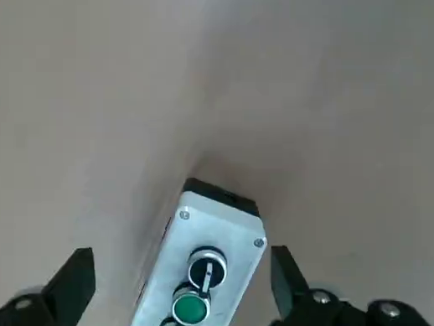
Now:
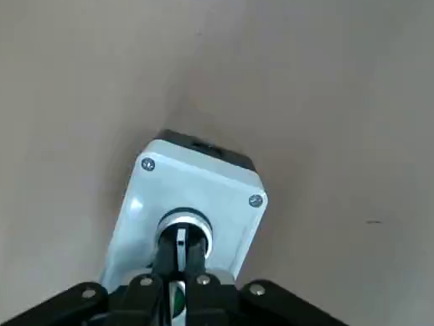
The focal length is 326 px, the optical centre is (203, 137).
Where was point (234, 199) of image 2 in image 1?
[243, 241]
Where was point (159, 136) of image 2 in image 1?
[187, 185]
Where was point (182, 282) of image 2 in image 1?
[206, 299]
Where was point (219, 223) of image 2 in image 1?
[232, 258]
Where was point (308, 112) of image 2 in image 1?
[302, 169]
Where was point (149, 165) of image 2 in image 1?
[185, 215]
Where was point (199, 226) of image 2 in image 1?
[218, 260]
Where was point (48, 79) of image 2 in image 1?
[104, 136]
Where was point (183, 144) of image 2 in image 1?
[207, 195]
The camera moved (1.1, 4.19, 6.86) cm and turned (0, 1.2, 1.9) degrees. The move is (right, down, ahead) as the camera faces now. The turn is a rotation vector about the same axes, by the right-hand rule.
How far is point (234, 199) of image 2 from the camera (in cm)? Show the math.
In image 1: (243, 241)
Lens distortion: small
Without the rotation = (243, 241) rotated by (0, -1.2, -1.9) degrees = (240, 239)
Disparity in y = 239 - 199 = 40 px
Pixels from centre = 239 - 137 = 102 px
Depth = (focal length * move down - pixels from centre * move ahead) / disparity = (326 * 4.19 - 102 * 6.86) / 40 = (1365.94 - 699.72) / 40 = 666.22 / 40 = 16.7 cm
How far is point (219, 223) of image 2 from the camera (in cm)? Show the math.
In image 1: (232, 258)
Lens distortion: small
Without the rotation = (232, 258) rotated by (0, -1.2, -1.9) degrees = (229, 257)
Disparity in y = 257 - 223 = 34 px
Pixels from centre = 257 - 137 = 120 px
Depth = (focal length * move down - pixels from centre * move ahead) / disparity = (326 * 4.19 - 120 * 6.86) / 34 = (1365.94 - 823.2) / 34 = 542.74 / 34 = 16.0 cm
